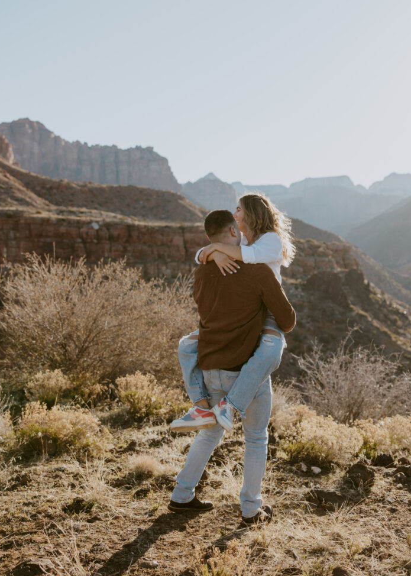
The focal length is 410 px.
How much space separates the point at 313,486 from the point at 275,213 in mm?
2201

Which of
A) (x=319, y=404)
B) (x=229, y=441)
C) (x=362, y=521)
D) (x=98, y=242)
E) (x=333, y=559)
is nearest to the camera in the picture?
(x=333, y=559)

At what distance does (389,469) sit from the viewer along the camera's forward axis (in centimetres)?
360

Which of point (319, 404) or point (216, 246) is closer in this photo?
point (216, 246)

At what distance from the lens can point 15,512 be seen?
2571 millimetres

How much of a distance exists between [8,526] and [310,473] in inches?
93.5

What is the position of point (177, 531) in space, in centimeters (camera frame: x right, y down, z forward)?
(-17, 149, 249)

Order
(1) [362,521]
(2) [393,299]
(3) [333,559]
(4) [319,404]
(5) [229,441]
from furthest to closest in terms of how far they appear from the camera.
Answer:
(2) [393,299], (4) [319,404], (5) [229,441], (1) [362,521], (3) [333,559]

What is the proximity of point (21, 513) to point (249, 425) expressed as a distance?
1539mm

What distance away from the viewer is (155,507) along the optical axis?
2.77 meters

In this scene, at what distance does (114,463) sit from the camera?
3.54 meters

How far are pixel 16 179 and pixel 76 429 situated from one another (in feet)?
144

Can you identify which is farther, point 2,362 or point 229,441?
point 2,362

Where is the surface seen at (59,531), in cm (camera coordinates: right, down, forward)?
(-87, 144, 242)

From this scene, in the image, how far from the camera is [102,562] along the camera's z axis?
7.07 ft

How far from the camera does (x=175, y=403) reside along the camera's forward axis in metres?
5.58

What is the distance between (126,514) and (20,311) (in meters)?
4.82

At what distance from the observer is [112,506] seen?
2.73 metres

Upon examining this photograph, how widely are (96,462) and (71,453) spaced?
0.31 meters

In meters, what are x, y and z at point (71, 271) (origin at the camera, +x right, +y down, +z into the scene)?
(-2.92, -0.37, 8.82)

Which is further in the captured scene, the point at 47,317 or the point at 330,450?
the point at 47,317

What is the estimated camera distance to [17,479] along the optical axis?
3061 mm

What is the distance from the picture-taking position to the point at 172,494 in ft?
8.86
